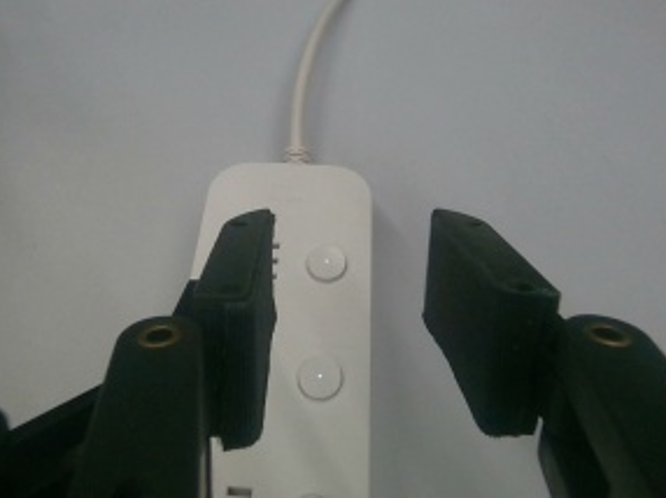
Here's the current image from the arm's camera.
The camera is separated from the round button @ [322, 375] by 16.7 cm.
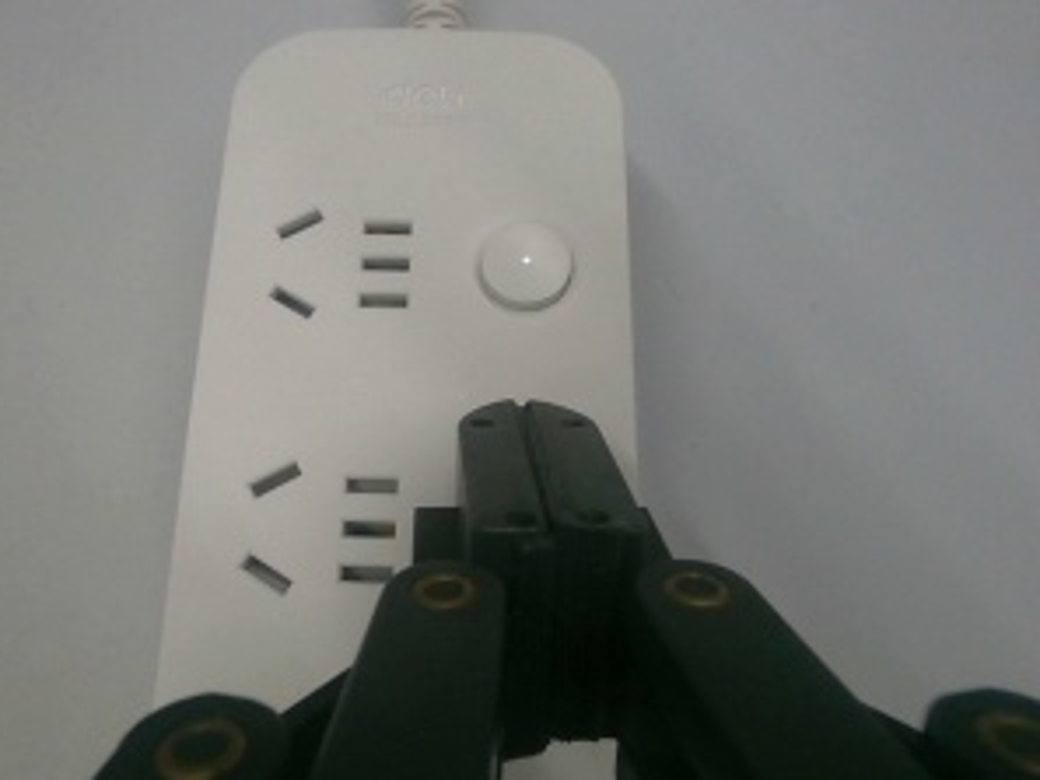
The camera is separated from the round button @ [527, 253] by 12.1 cm.
